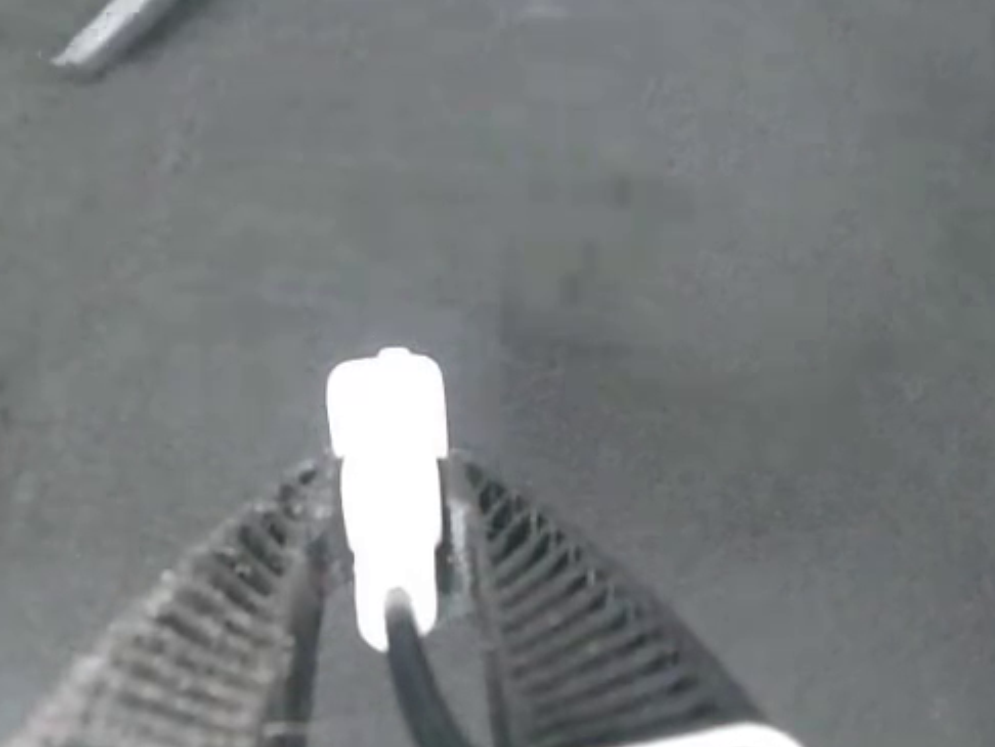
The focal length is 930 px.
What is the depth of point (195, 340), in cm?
15.3
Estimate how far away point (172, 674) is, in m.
0.087
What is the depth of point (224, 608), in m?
0.095
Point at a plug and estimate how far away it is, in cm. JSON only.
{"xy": [390, 475], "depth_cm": 12.2}
